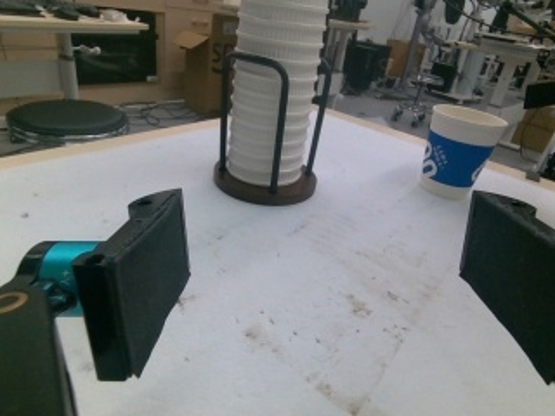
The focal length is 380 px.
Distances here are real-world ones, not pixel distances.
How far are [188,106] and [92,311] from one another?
9.476ft

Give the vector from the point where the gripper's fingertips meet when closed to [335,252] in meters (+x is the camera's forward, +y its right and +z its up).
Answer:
(0.192, 0.034, -0.029)

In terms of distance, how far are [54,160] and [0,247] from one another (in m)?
0.150

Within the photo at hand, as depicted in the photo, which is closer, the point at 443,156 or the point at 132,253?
the point at 132,253

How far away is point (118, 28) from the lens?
4.709ft

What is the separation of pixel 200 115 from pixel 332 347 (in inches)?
103.76

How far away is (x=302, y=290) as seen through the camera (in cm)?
26.0

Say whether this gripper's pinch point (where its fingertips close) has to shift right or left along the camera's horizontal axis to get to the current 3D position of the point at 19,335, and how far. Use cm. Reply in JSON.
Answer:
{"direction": "left", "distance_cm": 5.2}

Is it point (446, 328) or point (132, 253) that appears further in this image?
point (446, 328)

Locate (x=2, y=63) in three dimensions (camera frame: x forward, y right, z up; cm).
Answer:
(157.9, -112.9, 59.6)

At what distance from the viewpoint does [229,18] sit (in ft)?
7.916

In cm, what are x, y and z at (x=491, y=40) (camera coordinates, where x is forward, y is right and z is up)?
(137.9, 80.9, 63.2)

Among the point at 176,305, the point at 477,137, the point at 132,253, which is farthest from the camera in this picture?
the point at 477,137

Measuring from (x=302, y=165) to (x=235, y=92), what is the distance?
11.7 cm

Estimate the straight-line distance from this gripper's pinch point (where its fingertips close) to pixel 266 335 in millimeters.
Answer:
129

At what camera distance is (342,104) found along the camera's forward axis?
3483 millimetres

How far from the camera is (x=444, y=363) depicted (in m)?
0.218

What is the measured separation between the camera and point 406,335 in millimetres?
233

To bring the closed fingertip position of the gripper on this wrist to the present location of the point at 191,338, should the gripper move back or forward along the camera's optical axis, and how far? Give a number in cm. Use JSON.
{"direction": "forward", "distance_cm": 10.0}

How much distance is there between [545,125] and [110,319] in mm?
3600

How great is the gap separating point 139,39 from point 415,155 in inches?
99.73

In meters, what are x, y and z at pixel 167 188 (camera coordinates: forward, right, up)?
(0.362, -0.104, 0.019)

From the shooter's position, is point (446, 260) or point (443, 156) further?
point (443, 156)

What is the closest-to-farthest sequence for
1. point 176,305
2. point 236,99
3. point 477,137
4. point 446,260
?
point 176,305, point 446,260, point 236,99, point 477,137

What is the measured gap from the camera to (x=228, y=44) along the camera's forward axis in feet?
8.167

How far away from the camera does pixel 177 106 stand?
2770 mm

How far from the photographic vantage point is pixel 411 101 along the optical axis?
3645mm
